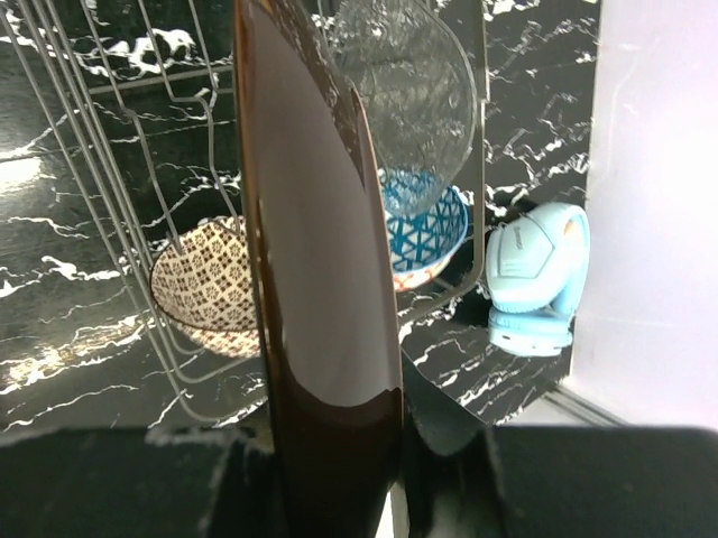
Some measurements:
Q: What's the range from the camera to pixel (283, 290)? Report lengths in centimeters. Just the number.
A: 7.7
Q: Is pixel (673, 401) farther from the camera than pixel (2, 376)? Return a boolean.
A: True
Q: From this vantage point, how far off is pixel (159, 80)? Report lengths in centimeters. Just the number.
A: 29.5
Q: What is the distance between the camera and pixel (143, 371)? Report lengths in centimeters. Just the number.
A: 34.9
Q: Where along the depth axis is pixel (22, 116), counting from the camera? Report lengths in centimeters. Just the number.
A: 26.1
Q: From the camera, how far is pixel (466, 286)? Report lengths in centimeters. Just the number.
A: 54.6
